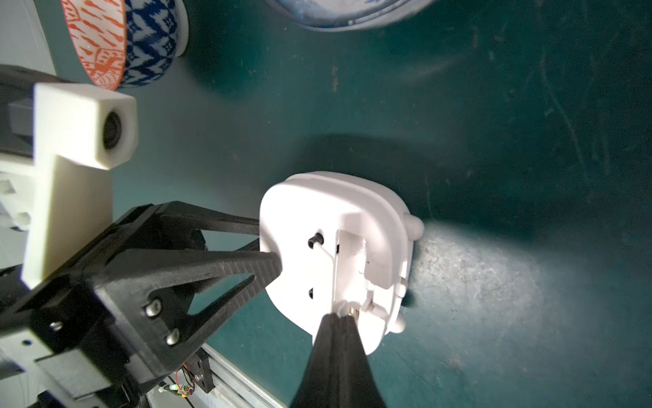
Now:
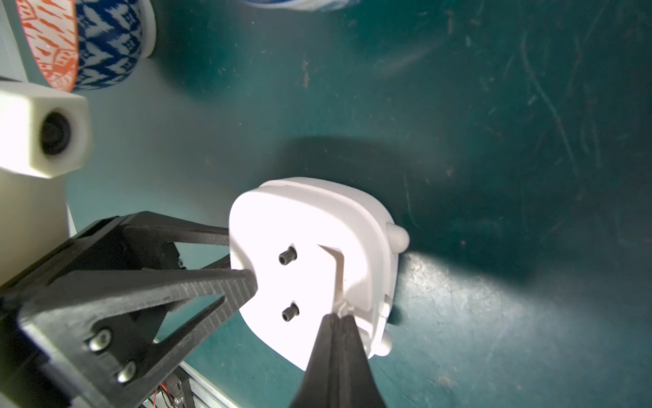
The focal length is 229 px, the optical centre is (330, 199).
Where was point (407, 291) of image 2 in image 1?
[424, 279]
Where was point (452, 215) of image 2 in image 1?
[469, 212]
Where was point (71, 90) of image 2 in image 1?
[116, 88]
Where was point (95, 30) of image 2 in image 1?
[140, 34]
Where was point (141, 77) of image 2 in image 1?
[172, 75]
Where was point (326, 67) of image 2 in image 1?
[355, 73]
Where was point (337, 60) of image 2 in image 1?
[365, 66]
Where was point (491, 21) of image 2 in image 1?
[514, 38]
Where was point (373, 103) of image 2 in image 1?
[399, 108]
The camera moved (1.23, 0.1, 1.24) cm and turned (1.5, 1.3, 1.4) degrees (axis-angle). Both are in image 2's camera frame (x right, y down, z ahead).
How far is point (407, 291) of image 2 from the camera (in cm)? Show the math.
Match in image 1: (424, 279)
Lens distortion: small
Corrected for the turn = (424, 279) rotated by (-1.5, -1.3, -1.4) degrees = (421, 283)
Parallax in x = 421 - 407 = 14 px
Pixels from centre = 421 - 330 = 91 px
Depth = (focal length × move right - pixels from centre × move ahead) / parallax = (229 × 1.23 - 91 × 1.24) / 14 = (281.67 - 112.84) / 14 = 168.83 / 14 = 12.1 cm
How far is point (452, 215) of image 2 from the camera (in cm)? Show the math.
Match in image 1: (469, 212)
Lens distortion: small
Corrected for the turn = (469, 212) rotated by (-1.5, -1.3, -1.4) degrees = (463, 215)
Parallax in x = 463 - 452 = 11 px
Pixels from centre = 463 - 330 = 133 px
Depth = (focal length × move right - pixels from centre × move ahead) / parallax = (229 × 1.23 - 133 × 1.24) / 11 = (281.67 - 164.92) / 11 = 116.75 / 11 = 10.6 cm
